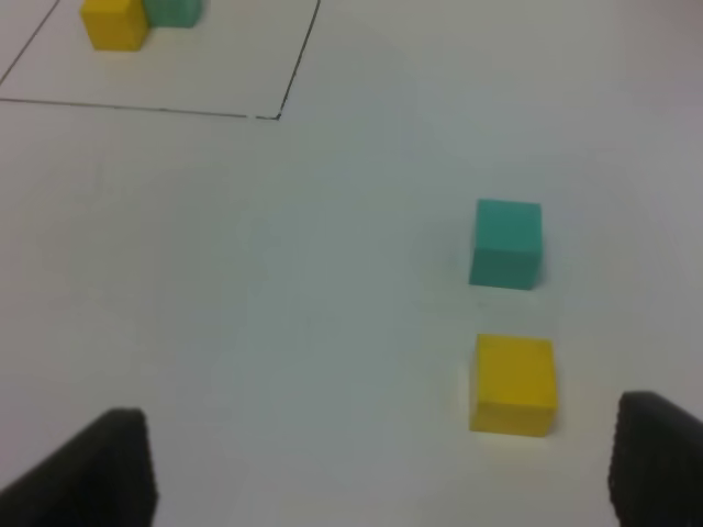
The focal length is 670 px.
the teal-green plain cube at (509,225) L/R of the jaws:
right
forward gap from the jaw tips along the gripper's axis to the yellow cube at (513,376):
19.8 cm
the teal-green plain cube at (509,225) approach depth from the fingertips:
28.7 cm
